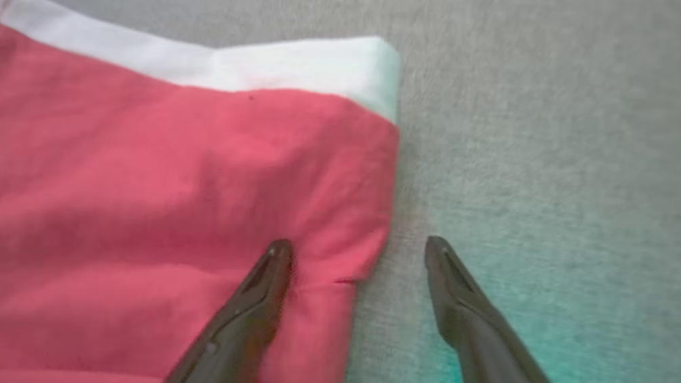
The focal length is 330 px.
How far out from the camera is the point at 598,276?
3.68 inches

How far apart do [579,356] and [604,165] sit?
6.4 centimetres

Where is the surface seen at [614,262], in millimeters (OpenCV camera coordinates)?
(83, 21, 94)

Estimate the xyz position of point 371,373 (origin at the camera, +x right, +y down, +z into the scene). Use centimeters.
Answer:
(0.9, 5.5, 9.5)

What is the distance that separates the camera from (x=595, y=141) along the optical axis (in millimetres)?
113

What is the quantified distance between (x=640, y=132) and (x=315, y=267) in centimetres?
12.2

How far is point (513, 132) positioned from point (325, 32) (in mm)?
97

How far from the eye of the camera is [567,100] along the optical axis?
123 mm

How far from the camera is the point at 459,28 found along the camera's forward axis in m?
0.15

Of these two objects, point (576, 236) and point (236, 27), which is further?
point (236, 27)

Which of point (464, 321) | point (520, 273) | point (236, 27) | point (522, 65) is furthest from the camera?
point (236, 27)

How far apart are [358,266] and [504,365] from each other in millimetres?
46

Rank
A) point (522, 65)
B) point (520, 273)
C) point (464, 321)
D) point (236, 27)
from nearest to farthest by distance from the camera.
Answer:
1. point (464, 321)
2. point (520, 273)
3. point (522, 65)
4. point (236, 27)

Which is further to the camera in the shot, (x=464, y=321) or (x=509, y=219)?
(x=509, y=219)

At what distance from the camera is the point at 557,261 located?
0.10m

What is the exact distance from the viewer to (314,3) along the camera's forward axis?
17.7cm

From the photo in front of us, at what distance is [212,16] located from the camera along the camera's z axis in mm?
188

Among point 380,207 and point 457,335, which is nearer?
point 457,335

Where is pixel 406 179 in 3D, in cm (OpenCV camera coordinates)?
(2.4, -0.4, 11.9)

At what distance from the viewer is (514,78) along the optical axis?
0.13 m

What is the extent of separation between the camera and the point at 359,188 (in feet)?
0.33

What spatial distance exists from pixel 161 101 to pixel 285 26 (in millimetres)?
76
